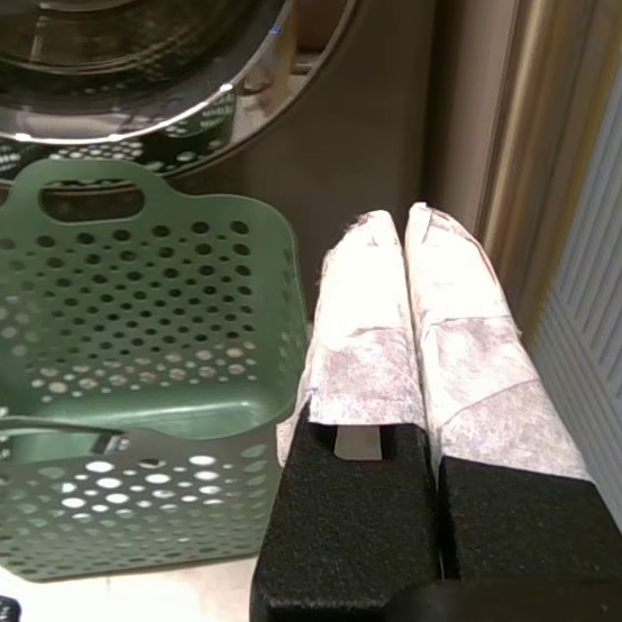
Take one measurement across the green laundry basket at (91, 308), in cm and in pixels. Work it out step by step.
Actual size ≈ 40.3 cm
Edge pixels: (11, 571), (135, 165)
Size in pixels = sqrt((135 - 11)^2 + (571 - 165)^2) = 425 px
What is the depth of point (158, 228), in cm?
72.5
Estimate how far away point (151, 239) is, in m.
0.733
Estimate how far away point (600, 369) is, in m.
0.417
